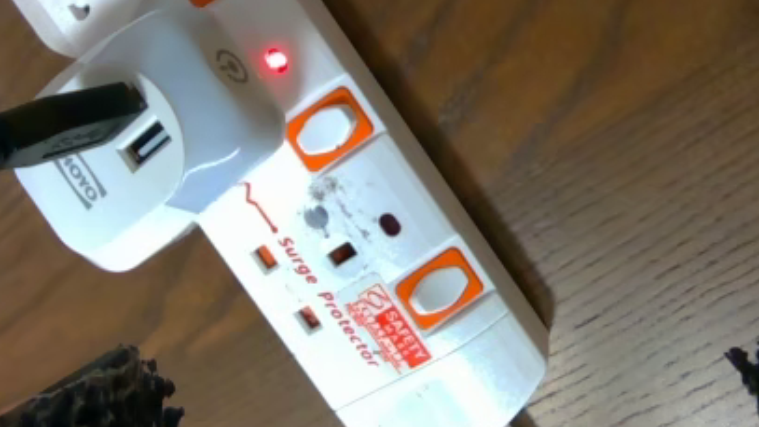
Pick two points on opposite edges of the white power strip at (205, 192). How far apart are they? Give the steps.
True span ≈ 8.5 cm
Opposite edges: (101, 265), (371, 79)
Apparent span = sqrt((371 - 101)^2 + (265 - 79)^2) = 328 px
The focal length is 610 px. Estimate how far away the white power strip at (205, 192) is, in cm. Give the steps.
Depth = focal length * true span / apparent span = 610 * 8.5 / 328 = 15.8 cm
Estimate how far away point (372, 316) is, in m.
0.170
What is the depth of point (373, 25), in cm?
17.8
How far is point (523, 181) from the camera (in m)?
0.178
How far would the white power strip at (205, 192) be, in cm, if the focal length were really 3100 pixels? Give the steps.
Depth = focal length * true span / apparent span = 3100 * 8.5 / 328 = 80.3 cm
